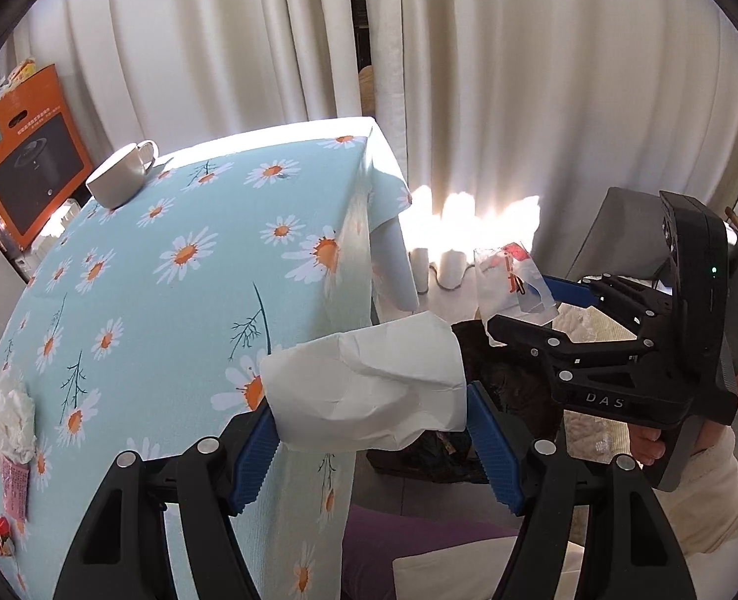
| closer to viewer the surface at x=405, y=348 vs the surface at x=511, y=499 | The surface at x=511, y=499. |
| the surface at x=346, y=220 → the surface at x=621, y=358 length | 0.220 meters. |
| the surface at x=346, y=220 camera range | 0.244 meters. |
| measured depth of the surface at x=391, y=527 | 0.332 meters. |
